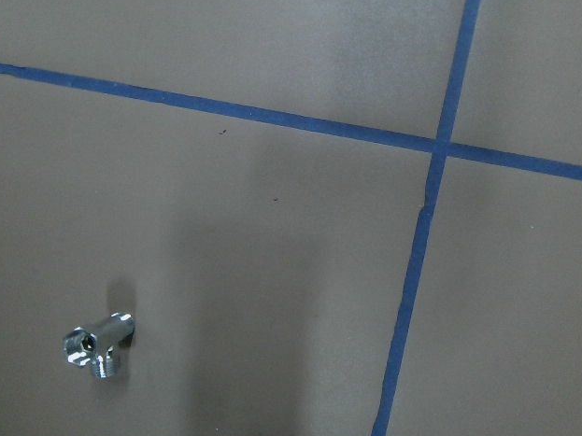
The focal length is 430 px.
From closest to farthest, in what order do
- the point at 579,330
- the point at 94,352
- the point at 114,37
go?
the point at 94,352
the point at 579,330
the point at 114,37

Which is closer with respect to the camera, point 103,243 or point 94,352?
point 94,352

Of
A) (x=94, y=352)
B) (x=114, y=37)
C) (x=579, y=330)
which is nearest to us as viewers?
(x=94, y=352)

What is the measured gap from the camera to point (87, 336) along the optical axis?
0.29m

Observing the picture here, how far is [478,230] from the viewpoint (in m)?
0.31

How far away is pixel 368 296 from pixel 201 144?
0.17 m

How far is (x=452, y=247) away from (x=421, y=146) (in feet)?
0.25

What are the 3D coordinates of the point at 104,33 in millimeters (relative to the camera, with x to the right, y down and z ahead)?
(-145, -143, 333)

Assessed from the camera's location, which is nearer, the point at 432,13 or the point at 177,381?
the point at 432,13

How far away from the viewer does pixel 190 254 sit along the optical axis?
0.33m

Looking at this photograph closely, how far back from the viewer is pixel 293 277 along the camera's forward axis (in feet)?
1.06

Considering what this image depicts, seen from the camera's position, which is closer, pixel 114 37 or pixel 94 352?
pixel 94 352

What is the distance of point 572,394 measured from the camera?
30.4 cm

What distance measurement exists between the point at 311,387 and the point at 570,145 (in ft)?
0.83

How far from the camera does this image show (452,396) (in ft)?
1.02

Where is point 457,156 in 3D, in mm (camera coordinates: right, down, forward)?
(119, -44, 308)

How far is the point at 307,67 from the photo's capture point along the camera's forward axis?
1.042 ft

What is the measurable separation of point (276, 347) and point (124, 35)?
266 mm

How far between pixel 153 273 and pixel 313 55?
20.4cm

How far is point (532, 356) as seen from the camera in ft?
1.00

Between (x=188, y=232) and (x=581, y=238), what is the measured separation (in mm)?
283

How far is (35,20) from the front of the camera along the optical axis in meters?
0.34

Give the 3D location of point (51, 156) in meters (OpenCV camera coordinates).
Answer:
(-0.189, -0.049, 0.339)
